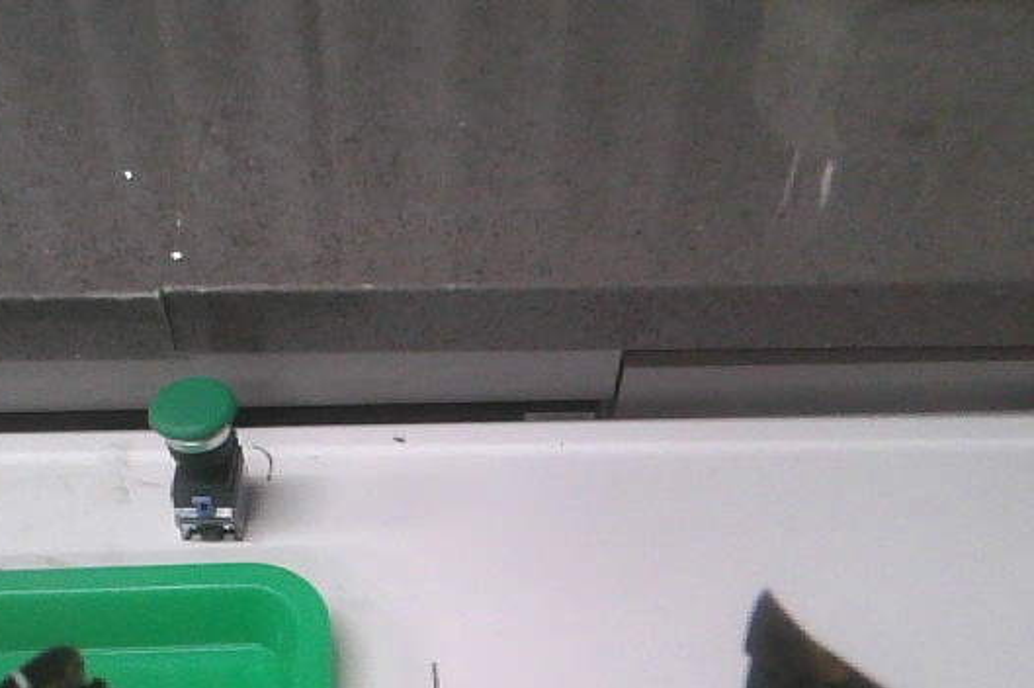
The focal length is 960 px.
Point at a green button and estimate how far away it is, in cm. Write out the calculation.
Pixel: (194, 409)
Endpoints: (149, 409), (237, 409)
Span in the image = 237 - 149 = 88 px
Actual span ≈ 3.7 cm
Distance from the camera = focal length × actual span / span in the image = 960 × 3.7 / 88 = 40.4 cm
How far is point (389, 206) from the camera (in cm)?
49.7
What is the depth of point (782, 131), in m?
0.550
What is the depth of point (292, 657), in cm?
39.2
